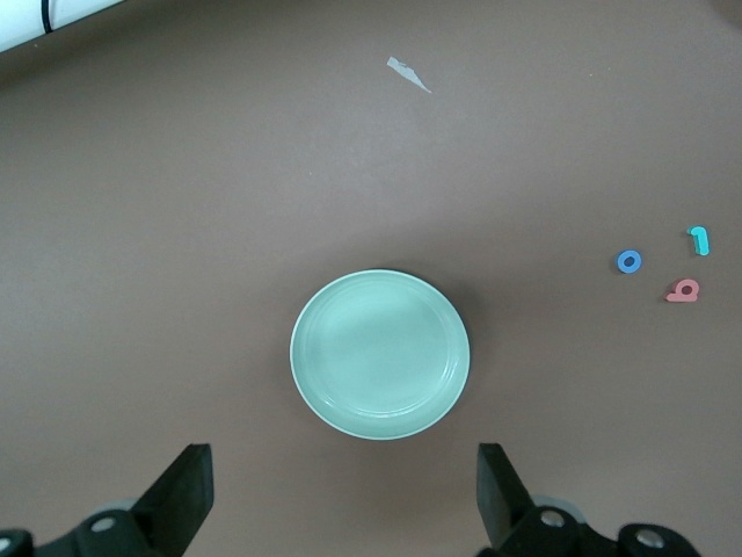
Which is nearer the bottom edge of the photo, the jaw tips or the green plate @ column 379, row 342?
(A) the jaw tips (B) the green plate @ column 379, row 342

A

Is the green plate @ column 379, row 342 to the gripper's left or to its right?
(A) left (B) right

B

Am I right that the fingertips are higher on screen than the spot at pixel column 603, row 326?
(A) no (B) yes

A

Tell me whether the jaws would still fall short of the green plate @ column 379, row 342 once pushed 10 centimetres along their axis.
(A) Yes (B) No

A

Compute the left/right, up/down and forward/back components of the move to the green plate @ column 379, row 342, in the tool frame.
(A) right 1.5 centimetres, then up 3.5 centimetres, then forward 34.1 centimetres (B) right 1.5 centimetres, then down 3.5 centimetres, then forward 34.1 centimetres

B

